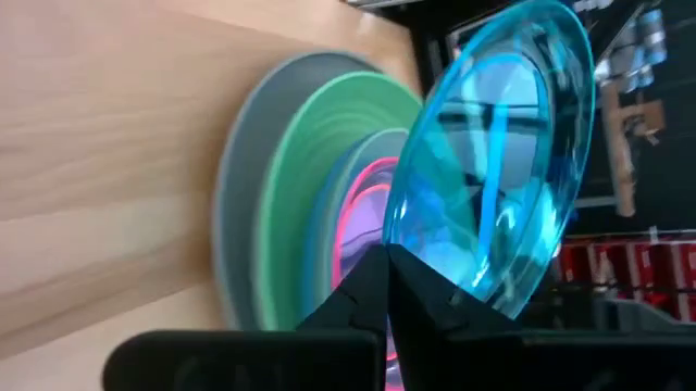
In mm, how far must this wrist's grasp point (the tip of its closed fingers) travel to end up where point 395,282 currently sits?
23

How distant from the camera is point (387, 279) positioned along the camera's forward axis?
8.0cm

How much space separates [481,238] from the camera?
6.33 inches

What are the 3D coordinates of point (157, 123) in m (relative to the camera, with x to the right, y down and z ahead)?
(-0.092, -0.036, 0.168)

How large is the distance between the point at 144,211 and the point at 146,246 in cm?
1.6

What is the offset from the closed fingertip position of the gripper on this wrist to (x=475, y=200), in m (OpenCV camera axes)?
(0.044, -0.018, 0.044)

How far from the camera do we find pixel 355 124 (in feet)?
0.770

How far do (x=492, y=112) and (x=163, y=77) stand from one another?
156 mm

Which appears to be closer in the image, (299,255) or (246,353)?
(246,353)

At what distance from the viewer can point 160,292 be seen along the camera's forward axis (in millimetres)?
158

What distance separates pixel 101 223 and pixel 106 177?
1.9 centimetres

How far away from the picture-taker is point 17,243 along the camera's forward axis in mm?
124

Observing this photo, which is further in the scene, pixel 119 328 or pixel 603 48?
pixel 603 48

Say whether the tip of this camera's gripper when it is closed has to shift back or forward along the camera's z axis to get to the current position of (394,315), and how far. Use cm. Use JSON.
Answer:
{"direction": "back", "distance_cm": 2.0}

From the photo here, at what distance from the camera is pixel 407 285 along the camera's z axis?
0.257 ft

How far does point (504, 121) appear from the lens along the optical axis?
0.503 ft

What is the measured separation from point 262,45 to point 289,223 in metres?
0.123

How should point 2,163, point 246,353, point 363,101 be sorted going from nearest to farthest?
point 246,353, point 2,163, point 363,101

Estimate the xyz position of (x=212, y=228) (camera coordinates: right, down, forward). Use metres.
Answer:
(-0.070, 0.015, 0.182)

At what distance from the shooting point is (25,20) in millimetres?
135

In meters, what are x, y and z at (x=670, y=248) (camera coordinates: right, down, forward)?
(2.890, 0.439, 3.143)

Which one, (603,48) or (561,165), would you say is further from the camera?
(603,48)

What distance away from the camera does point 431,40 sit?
0.393 metres

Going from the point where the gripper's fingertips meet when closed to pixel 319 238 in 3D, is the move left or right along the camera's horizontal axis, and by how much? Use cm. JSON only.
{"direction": "left", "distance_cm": 2.5}

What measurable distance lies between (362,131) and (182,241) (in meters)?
0.131

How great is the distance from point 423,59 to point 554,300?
0.297 m

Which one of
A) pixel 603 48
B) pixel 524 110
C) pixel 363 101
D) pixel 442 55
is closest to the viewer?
pixel 524 110
